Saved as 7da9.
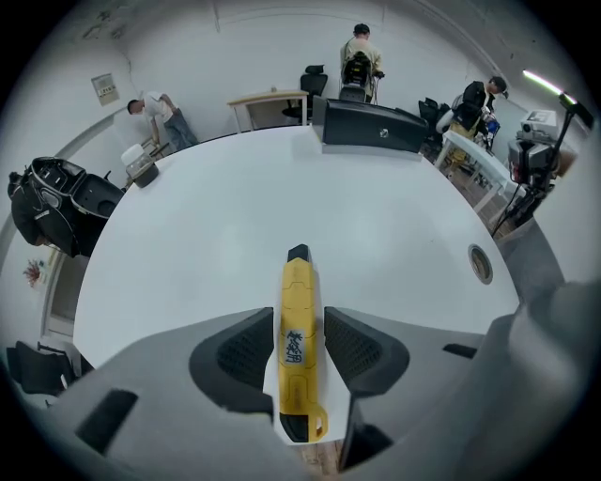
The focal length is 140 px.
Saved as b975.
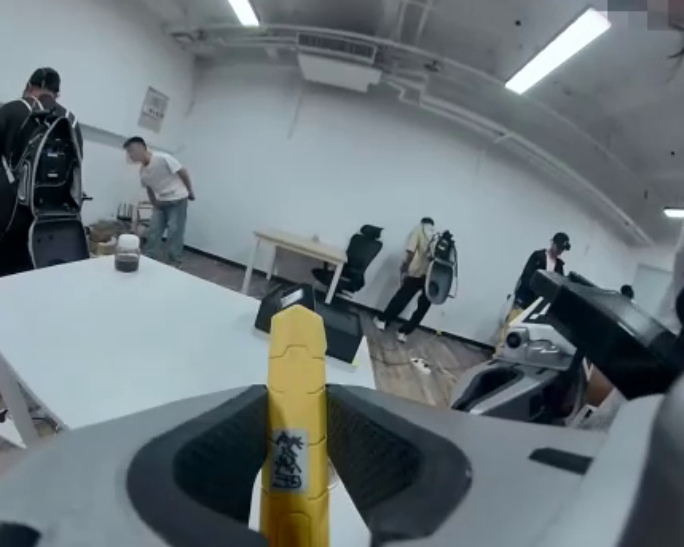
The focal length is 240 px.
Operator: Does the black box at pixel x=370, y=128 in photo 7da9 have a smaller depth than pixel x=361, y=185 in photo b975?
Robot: Yes.
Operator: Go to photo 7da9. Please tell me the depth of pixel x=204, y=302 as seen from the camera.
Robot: 11.4 cm.
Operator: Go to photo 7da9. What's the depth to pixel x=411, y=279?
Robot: 12.6 cm.
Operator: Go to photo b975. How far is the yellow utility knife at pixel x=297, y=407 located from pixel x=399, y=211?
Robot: 320.8 cm.
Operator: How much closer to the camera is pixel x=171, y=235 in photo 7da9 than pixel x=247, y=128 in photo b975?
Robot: 274.4 cm.
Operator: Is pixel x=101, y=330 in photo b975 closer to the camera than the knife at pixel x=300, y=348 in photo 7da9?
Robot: No.
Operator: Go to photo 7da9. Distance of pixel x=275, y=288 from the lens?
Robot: 12.4 cm.
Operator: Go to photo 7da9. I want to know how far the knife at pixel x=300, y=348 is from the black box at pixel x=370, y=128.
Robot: 35.7 cm.
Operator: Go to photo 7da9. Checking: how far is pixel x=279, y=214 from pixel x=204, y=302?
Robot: 12.6 cm.
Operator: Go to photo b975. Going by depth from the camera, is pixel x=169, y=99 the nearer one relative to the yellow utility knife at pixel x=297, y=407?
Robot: No.
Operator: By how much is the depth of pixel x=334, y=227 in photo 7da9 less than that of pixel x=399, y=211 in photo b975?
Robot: 293.8 cm.
